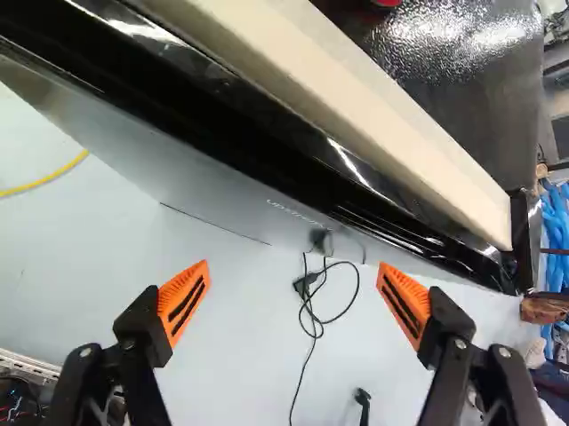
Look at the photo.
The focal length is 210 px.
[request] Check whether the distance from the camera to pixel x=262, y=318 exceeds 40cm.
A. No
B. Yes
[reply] B.
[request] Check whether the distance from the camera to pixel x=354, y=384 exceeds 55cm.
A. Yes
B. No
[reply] A.
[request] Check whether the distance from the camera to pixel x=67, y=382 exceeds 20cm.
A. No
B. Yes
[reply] A.
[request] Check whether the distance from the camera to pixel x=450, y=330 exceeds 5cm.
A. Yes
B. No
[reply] A.
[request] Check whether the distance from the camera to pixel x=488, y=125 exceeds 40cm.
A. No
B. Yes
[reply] A.
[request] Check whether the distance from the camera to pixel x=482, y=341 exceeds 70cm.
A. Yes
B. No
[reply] A.
